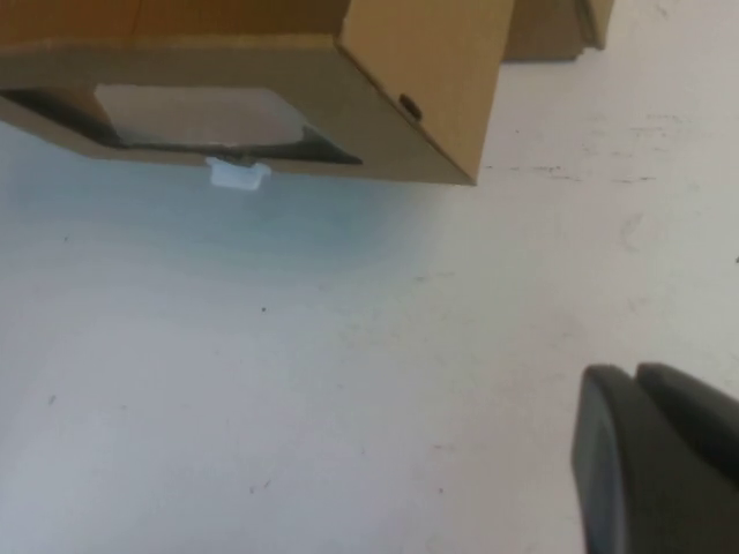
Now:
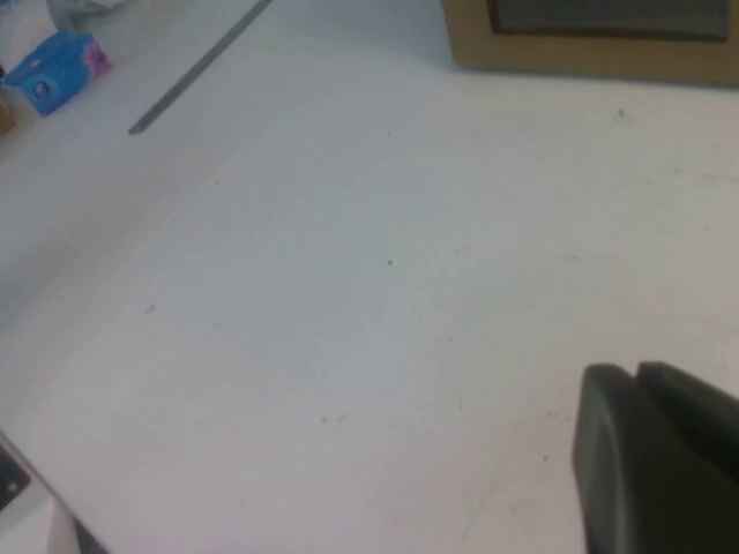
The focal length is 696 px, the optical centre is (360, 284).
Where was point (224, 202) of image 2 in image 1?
[86, 292]
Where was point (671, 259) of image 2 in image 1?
[490, 306]
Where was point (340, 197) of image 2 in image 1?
[196, 272]
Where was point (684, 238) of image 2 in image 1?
[497, 281]
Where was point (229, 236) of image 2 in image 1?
[103, 334]
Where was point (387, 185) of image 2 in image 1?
[236, 251]
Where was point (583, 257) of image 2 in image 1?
[421, 315]
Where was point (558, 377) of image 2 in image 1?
[423, 448]
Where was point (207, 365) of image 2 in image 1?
[128, 486]
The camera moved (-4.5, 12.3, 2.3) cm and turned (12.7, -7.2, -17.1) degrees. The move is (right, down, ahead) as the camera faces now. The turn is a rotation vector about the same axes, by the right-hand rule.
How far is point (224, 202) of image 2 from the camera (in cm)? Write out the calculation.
In image 1: (86, 292)
Lens distortion: small
With the camera's turn undone = (86, 292) rotated by (-12.7, 7.2, 17.1) degrees = (165, 376)
Shift in y = 376 − 202 = 174 px
Pixels from centre = 376 − 284 = 92 px
Depth = (focal length × move down − pixels from centre × move ahead) / shift = (696 × 12.3 − 92 × 2.3) / 174 = (8560.8 − 211.6) / 174 = 8349.2 / 174 = 48.0 cm
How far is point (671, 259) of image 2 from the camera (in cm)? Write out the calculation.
In image 1: (490, 306)
Lens distortion: small
With the camera's turn undone = (490, 306) rotated by (-12.7, 7.2, 17.1) degrees = (552, 520)
Shift in y = 520 − 259 = 261 px
Pixels from centre = 520 − 284 = 236 px
Depth = (focal length × move down − pixels from centre × move ahead) / shift = (696 × 12.3 − 236 × 2.3) / 261 = (8560.8 − 542.8) / 261 = 8018 / 261 = 30.7 cm
